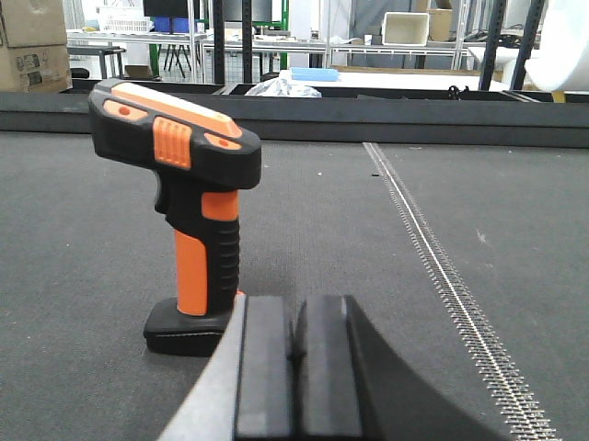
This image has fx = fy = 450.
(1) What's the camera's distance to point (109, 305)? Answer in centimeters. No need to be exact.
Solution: approximately 39 centimeters
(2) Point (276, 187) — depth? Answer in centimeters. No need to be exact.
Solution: approximately 67 centimeters
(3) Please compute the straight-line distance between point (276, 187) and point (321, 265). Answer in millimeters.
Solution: approximately 230 millimeters
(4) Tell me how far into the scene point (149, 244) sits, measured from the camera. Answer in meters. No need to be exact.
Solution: approximately 0.49 meters
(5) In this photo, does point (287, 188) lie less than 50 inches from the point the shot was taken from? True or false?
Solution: true
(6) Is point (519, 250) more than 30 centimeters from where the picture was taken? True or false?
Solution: true
